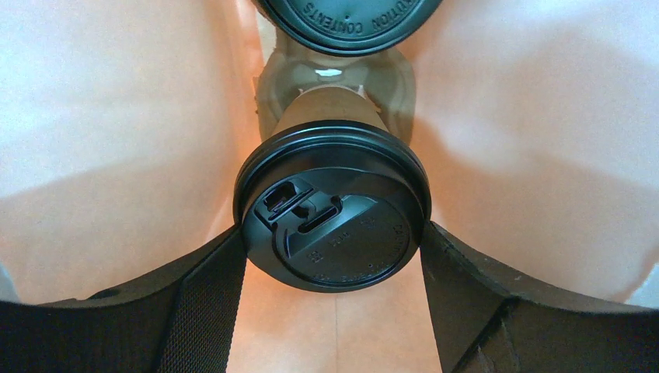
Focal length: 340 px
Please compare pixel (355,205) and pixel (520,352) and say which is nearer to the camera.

Pixel (520,352).

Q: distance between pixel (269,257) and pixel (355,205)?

About 4.3 centimetres.

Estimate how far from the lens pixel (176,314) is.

About 7.8 centimetres.

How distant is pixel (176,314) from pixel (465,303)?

About 7.7 centimetres.

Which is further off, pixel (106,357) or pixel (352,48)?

Pixel (352,48).

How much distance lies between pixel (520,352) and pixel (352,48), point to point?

About 12.8 centimetres.

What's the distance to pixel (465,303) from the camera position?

About 9.6 centimetres.

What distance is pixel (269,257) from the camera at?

About 14.0 centimetres.

